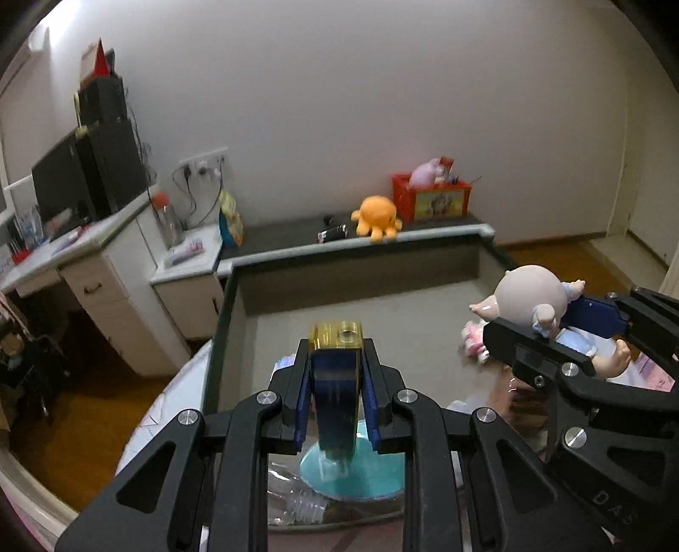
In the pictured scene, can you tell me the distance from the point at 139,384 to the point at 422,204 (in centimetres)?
156.7

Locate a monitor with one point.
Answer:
(85, 170)

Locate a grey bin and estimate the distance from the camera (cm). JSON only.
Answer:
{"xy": [352, 293], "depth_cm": 27.3}

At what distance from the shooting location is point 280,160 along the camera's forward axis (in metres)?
1.04

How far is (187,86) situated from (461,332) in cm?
125.1

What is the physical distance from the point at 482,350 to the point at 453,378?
33 mm

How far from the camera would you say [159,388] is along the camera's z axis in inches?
36.81

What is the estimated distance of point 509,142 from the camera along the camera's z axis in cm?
109.1

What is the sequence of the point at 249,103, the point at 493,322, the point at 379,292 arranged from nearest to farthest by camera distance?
the point at 493,322, the point at 379,292, the point at 249,103

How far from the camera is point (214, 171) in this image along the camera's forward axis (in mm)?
998

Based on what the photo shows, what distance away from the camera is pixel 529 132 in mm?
1052

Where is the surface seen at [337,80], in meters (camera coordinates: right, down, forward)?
(0.020, -0.831, 0.859)

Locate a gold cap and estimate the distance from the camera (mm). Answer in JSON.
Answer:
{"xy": [338, 340], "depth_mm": 90}

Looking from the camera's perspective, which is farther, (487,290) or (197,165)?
(197,165)

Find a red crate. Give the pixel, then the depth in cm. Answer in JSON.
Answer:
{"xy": [431, 198], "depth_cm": 102.3}

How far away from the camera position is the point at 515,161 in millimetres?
1167

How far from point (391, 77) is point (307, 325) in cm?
114.7

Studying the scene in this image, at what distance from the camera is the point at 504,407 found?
120 millimetres

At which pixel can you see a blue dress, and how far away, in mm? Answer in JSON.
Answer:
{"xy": [528, 295], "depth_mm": 81}

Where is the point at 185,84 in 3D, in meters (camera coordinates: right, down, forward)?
(-0.623, -0.823, 0.740)

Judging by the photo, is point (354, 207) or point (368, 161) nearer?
point (368, 161)

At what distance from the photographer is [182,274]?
2.815 feet

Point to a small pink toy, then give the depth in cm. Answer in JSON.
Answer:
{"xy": [473, 340], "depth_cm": 19.2}
